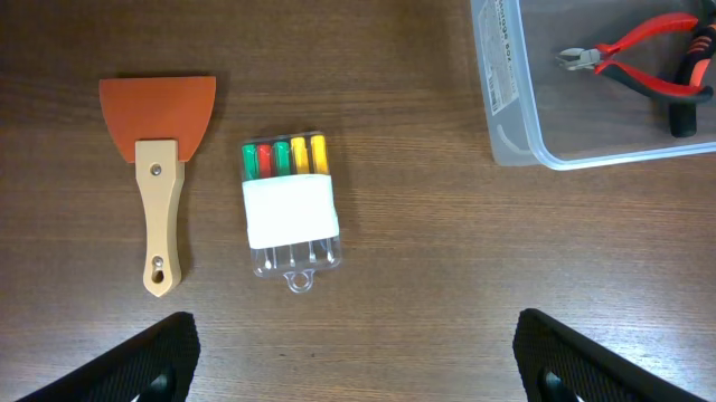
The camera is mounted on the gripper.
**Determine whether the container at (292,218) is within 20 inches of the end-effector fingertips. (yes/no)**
Yes

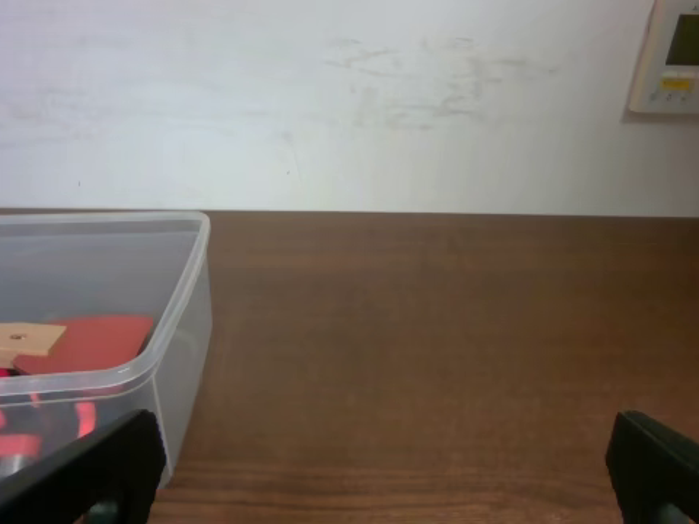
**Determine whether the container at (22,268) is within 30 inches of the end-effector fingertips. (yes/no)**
Yes

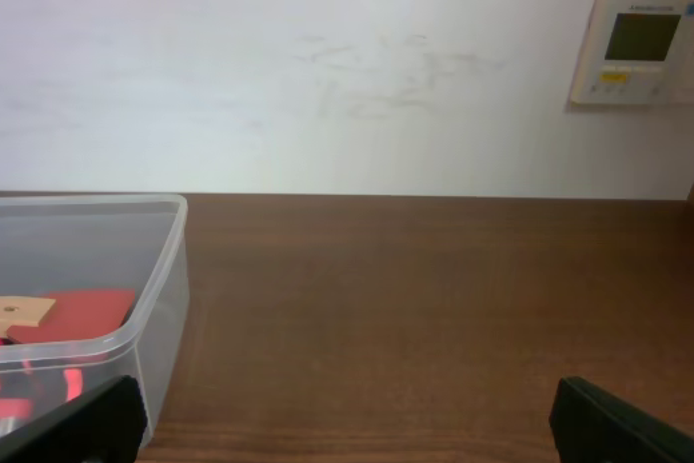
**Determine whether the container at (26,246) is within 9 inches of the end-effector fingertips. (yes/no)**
No

